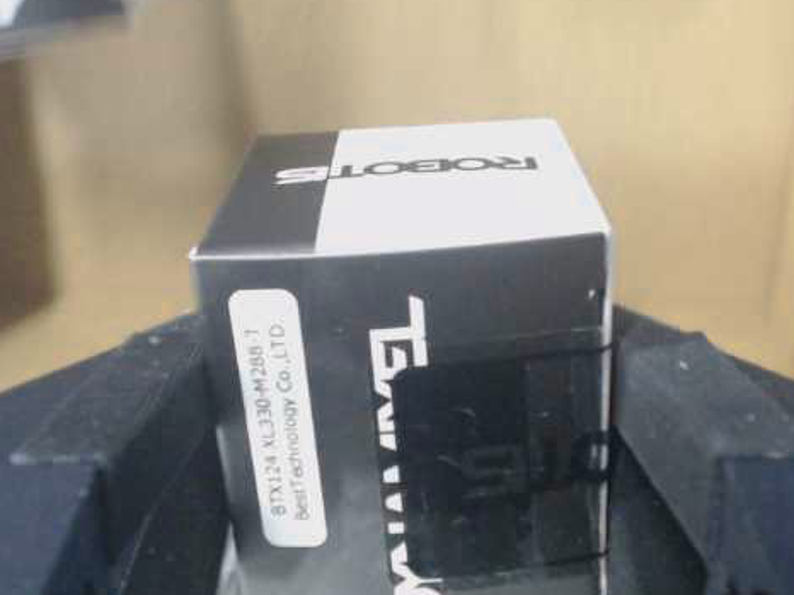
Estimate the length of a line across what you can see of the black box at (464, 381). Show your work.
Real span ≈ 4.7 cm
Edges: (213, 381), (607, 381)
Span in pixels = 607 - 213 = 394 px
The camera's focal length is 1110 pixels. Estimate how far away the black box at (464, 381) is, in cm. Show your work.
Distance = focal length · real span / span in pixels = 1110 · 4.7 / 394 = 13.2 cm
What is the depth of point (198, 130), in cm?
27.8
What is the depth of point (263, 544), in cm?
14.0
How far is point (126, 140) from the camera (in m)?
0.280
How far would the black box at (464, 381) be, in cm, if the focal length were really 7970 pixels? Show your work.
Distance = focal length · real span / span in pixels = 7970 · 4.7 / 394 = 95.1 cm
